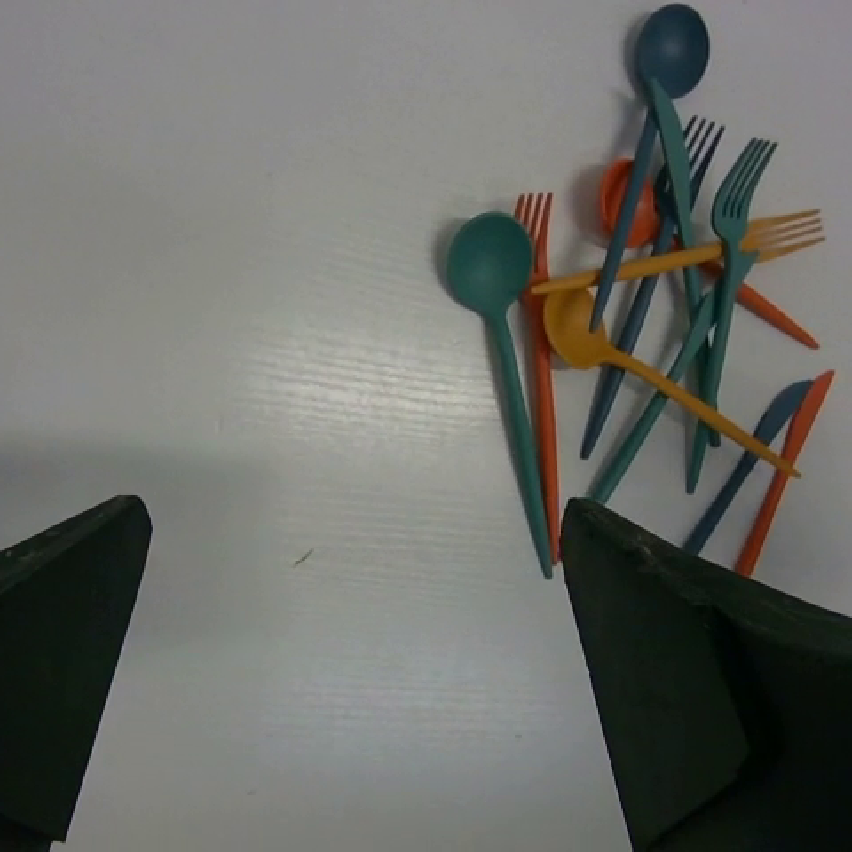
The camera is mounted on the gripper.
As a shutter curtain closes across the frame starting from the left, which is hidden last, the blue spoon at (792, 394) or the teal spoon at (489, 256)?
The blue spoon

With y growing downward, would a filter keeping objects whose y is smaller than the y of the teal spoon at (489, 256) keep the blue spoon at (792, 394)?
No

In a NumPy image array indexed as img[row, col] with row 0 at the top, is the row index of the blue spoon at (792, 394) larger than that of the teal spoon at (489, 256)?
Yes

Suppose the blue spoon at (792, 394) and the teal spoon at (489, 256) switched positions. On which side of the teal spoon at (489, 256) would the blue spoon at (792, 394) then be, right or left?
Left

